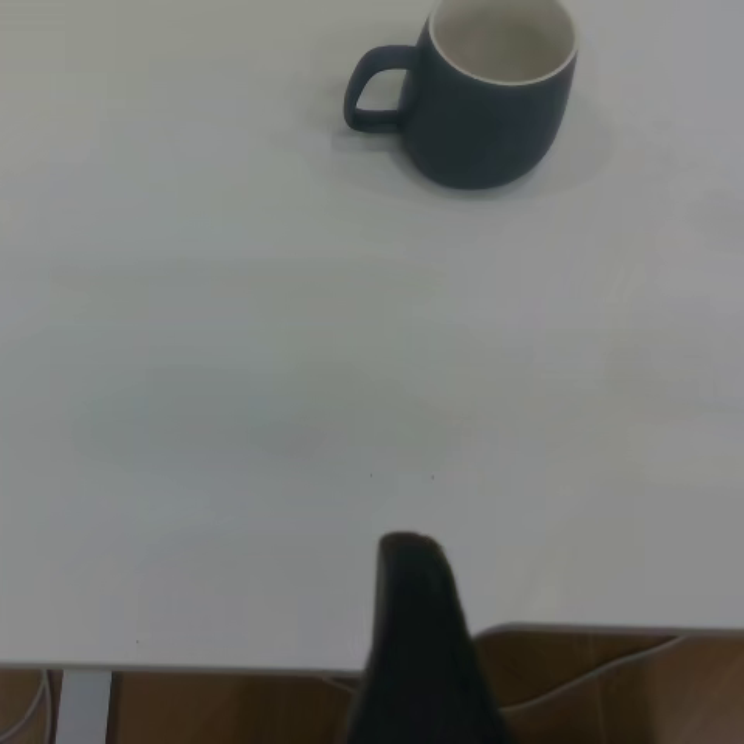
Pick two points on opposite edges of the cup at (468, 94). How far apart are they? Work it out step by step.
Real span ~ 12.5 cm
Edges: (346, 94), (568, 94)
Span in pixels = 568 - 346 = 222 px
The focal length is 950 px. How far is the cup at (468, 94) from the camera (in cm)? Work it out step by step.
Depth = focal length * real span / span in pixels = 950 * 12.5 / 222 = 53.5 cm
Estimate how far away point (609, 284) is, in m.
0.55
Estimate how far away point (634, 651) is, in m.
1.29
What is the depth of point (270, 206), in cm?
57.0
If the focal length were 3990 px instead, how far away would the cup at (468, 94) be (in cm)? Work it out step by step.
Depth = focal length * real span / span in pixels = 3990 * 12.5 / 222 = 224.7 cm
